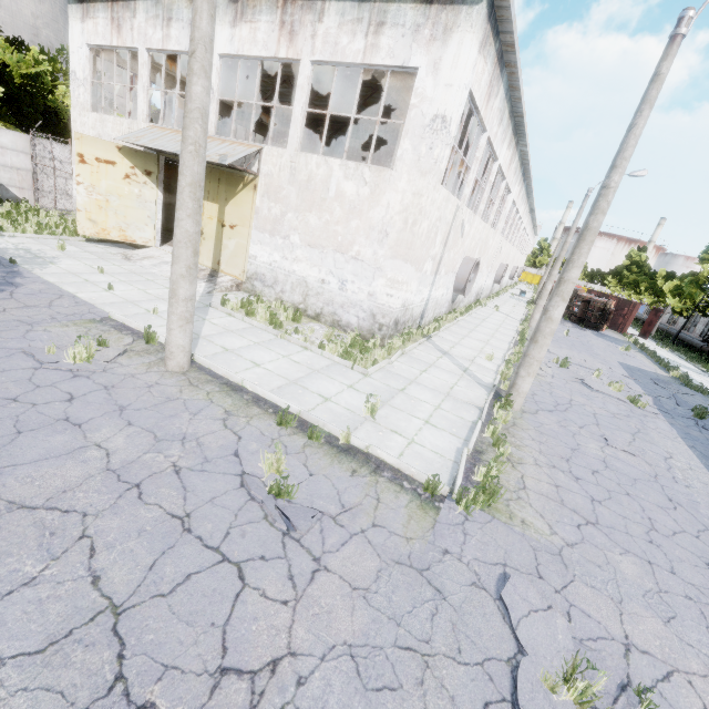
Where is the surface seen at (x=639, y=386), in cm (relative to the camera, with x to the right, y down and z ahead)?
(1279, 142, 1590)

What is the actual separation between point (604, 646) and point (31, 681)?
5.47m

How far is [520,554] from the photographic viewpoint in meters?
4.97

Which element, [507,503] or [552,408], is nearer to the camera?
[507,503]

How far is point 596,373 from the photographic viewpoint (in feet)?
50.5

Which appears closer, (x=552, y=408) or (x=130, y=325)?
(x=130, y=325)

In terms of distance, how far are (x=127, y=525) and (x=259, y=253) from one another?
449 inches

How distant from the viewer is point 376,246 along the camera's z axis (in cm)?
1148

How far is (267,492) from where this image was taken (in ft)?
16.1

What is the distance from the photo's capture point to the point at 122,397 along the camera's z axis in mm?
6082

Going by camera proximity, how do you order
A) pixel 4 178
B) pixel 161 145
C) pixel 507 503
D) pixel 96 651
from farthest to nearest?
pixel 4 178 > pixel 161 145 > pixel 507 503 > pixel 96 651

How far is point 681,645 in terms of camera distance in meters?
4.26

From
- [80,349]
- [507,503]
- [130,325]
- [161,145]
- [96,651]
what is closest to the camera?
[96,651]

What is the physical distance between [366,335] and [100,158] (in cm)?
1302

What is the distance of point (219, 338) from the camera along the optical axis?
9.45 metres

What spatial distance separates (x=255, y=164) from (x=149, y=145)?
3997 mm

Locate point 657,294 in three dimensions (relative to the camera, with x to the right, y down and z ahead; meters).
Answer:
(32.67, -6.51, 38.22)

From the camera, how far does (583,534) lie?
569cm

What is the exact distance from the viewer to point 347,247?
12.0 metres

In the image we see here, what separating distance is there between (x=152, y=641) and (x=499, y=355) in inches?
574

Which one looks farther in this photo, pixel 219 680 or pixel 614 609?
pixel 614 609

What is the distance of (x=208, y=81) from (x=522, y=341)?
52.5 feet

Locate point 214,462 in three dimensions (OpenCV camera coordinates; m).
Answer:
(-2.05, 1.58, 5.18)
